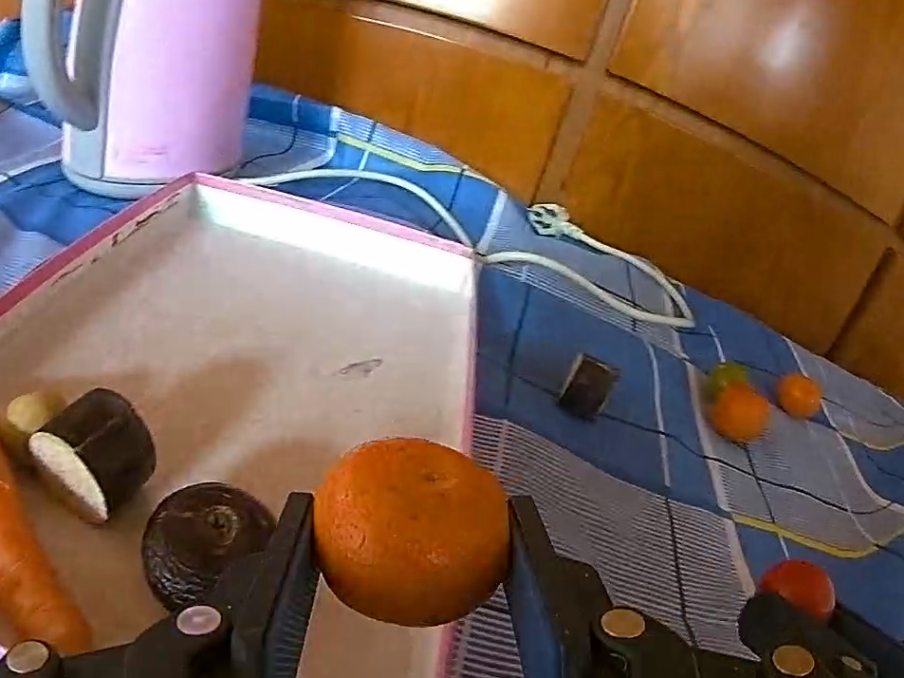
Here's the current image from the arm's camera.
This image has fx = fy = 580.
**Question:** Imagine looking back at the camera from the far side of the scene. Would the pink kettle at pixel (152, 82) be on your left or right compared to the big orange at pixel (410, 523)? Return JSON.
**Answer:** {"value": "right"}

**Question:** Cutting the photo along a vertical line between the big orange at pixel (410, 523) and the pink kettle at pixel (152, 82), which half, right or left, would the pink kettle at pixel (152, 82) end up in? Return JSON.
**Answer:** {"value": "left"}

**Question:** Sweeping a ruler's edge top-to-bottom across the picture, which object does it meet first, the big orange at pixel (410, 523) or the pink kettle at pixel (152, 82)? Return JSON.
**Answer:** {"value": "the pink kettle"}

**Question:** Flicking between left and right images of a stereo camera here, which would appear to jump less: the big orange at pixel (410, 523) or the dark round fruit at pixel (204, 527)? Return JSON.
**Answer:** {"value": "the dark round fruit"}

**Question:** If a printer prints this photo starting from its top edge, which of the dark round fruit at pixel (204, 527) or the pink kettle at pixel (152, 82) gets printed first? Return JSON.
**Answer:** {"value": "the pink kettle"}

